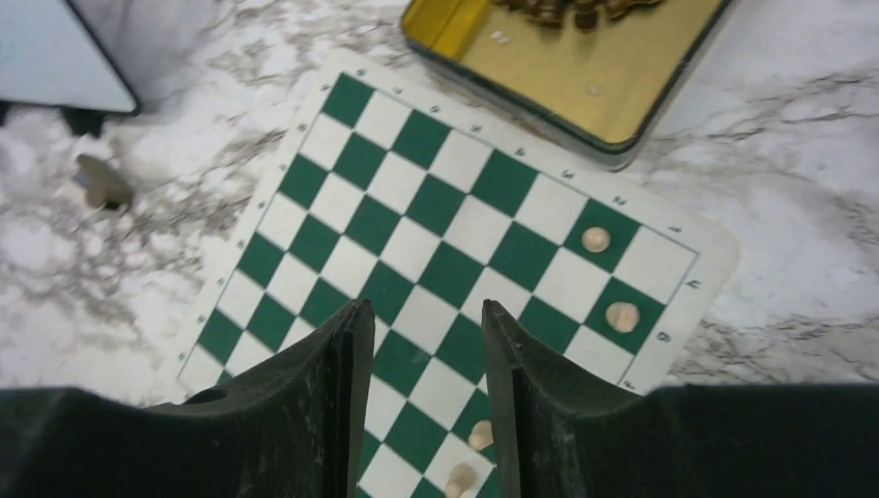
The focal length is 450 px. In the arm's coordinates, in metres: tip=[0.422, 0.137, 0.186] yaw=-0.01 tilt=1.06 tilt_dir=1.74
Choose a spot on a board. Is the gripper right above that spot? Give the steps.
Board: pixel (415, 213)
Where the gripper would land: (510, 315)
Gap right in the picture ≈ -0.067 m
Gap up in the picture ≈ 0.075 m
Picture right, in the arm's axes = (cos(yaw), sin(yaw)) = (cos(-0.01), sin(-0.01)) = (1.000, -0.010)
Picture up, in the arm's axes = (-sin(yaw), cos(yaw)) = (0.010, 1.000)
Move = gap right * picture right + gap up * picture up = -0.067 * (1.000, -0.010) + 0.075 * (0.010, 1.000) = (-0.066, 0.076) m
Goal = tip + move = (0.422, 0.137) + (-0.066, 0.076) = (0.356, 0.213) m
Length of the move = sqrt((-0.066)^2 + 0.076^2) = 0.101 m
Lined up (within 0.02 m)? 0.101 >= 0.02, so no
